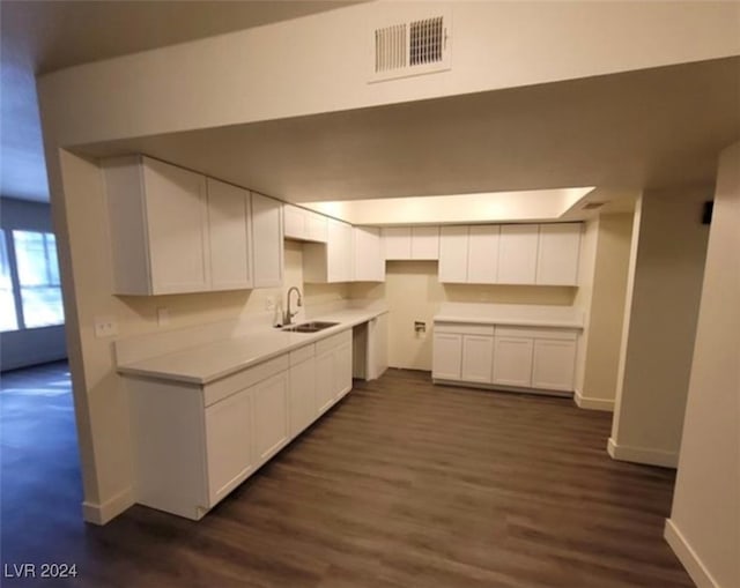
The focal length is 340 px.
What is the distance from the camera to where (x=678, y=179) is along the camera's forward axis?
7.54 ft

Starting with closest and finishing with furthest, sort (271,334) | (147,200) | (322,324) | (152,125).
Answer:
(152,125) < (147,200) < (271,334) < (322,324)

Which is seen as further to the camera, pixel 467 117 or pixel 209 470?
pixel 209 470

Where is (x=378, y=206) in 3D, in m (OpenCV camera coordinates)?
(0.12, -1.17, 4.51)

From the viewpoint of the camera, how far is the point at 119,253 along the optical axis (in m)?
2.03

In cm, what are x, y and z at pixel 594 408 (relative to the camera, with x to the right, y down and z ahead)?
(248, 126, 374)

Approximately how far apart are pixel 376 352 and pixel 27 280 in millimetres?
5331

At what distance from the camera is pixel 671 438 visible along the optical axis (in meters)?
2.66

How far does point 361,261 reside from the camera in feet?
15.5

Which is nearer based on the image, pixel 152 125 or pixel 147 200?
pixel 152 125

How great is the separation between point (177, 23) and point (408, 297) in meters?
4.22

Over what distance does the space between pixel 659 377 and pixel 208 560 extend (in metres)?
3.29

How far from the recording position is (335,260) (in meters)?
4.23

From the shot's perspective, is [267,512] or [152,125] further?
[267,512]

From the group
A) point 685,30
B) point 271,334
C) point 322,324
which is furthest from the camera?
point 322,324

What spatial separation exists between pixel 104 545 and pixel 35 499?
82 cm

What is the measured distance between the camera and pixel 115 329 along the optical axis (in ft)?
6.82

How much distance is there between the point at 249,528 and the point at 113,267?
1760mm

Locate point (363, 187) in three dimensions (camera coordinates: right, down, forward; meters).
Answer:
(-0.05, -0.86, 2.72)

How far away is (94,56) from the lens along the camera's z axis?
62.0 inches

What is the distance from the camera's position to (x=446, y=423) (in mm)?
3391

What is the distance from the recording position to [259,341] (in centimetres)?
289

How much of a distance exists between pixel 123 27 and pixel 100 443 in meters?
2.16
